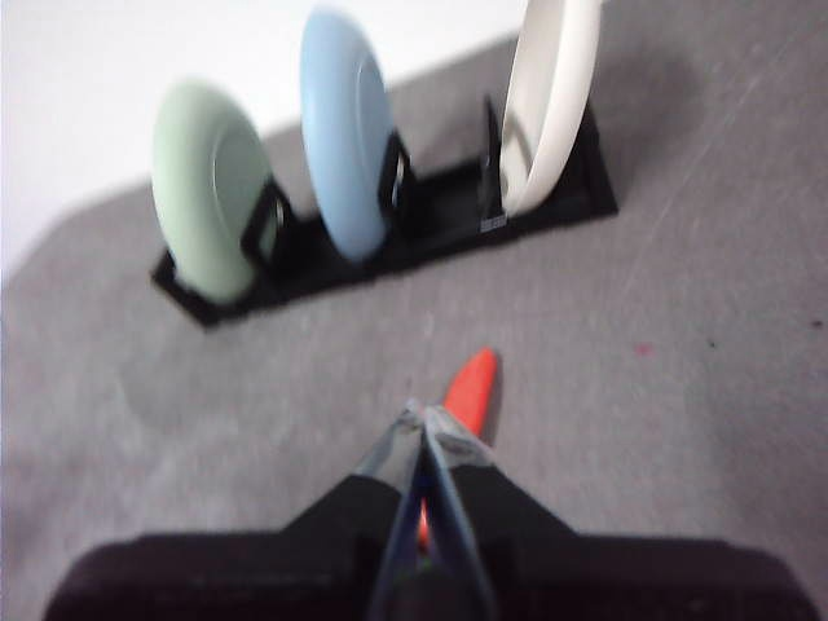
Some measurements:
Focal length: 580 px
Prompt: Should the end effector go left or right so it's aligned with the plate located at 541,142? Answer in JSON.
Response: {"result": "right"}

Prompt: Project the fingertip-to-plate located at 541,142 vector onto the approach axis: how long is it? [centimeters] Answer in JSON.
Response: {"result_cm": 27.6}

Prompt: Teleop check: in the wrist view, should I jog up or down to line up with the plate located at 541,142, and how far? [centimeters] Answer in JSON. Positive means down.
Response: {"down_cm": -3.6}

